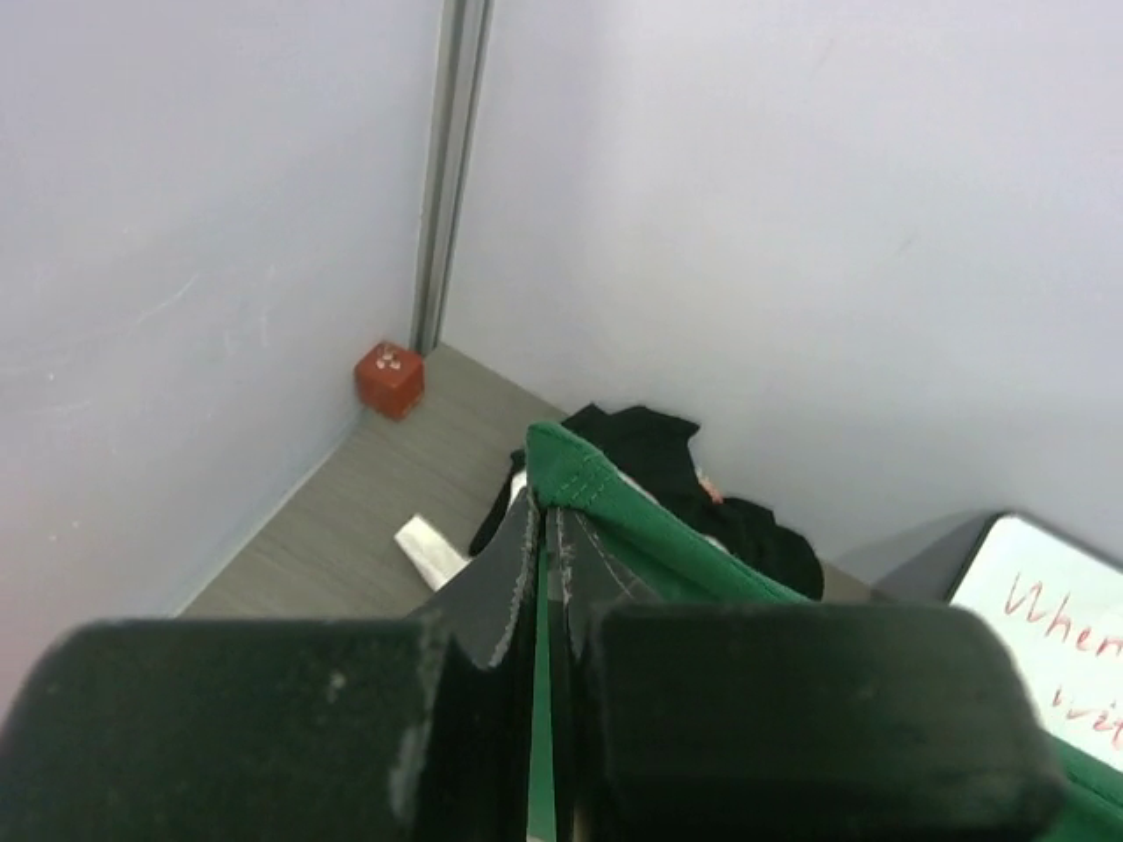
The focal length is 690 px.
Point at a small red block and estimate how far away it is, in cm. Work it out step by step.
Position in the image: (392, 372)
Endpoints: (360, 363), (422, 395)
Size in pixels = sqrt((422 - 360)^2 + (395 - 363)^2) = 70 px
Real size: about 7.6 cm
Depth = focal length * real size / size in pixels = 690 * 7.6 / 70 = 74.9 cm
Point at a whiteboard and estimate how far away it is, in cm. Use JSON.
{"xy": [1050, 600], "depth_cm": 62.3}
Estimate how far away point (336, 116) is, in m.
0.48
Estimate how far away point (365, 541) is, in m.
0.68
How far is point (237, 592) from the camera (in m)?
0.63
